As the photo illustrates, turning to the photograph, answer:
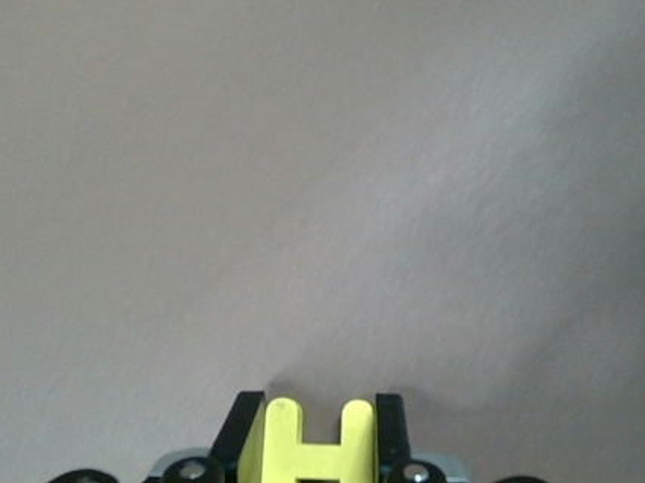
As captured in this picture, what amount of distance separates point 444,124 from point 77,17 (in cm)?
13.4

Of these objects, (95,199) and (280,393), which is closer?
(280,393)

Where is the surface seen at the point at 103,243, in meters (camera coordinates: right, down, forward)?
(-0.067, 0.001, 0.184)

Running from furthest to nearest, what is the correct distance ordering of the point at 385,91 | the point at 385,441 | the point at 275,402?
1. the point at 385,91
2. the point at 275,402
3. the point at 385,441

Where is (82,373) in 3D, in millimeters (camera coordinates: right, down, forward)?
(-70, 38, 175)

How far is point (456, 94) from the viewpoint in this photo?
0.181 m

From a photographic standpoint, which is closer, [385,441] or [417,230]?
[385,441]

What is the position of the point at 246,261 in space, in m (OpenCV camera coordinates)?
(-0.022, 0.006, 0.177)

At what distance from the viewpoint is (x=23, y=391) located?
0.576 feet

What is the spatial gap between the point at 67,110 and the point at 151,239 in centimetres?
5.6

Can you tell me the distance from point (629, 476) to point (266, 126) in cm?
14.3

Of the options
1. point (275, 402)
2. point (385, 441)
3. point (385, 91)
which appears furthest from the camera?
point (385, 91)

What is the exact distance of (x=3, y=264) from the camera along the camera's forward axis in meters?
0.187

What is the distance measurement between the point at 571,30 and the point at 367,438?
140 mm

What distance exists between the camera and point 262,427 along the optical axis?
0.157m

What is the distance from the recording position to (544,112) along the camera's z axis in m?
0.176

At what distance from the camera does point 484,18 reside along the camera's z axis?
0.613ft

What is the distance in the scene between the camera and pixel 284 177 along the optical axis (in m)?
0.182

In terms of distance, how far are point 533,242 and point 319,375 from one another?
7.2cm

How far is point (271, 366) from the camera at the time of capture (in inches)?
6.61

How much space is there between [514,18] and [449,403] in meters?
0.123

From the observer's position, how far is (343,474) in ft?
0.490
